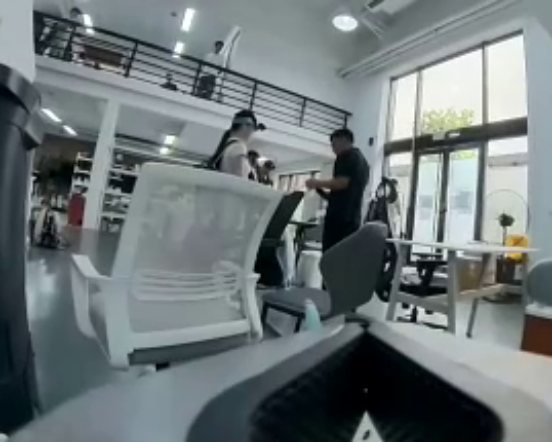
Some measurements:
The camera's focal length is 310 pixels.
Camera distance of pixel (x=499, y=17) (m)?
It's roughly 3.24 m from the lens.
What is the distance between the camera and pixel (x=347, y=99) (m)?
I'd estimate 6.59 m.
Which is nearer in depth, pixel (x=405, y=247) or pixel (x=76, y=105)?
It's pixel (x=405, y=247).
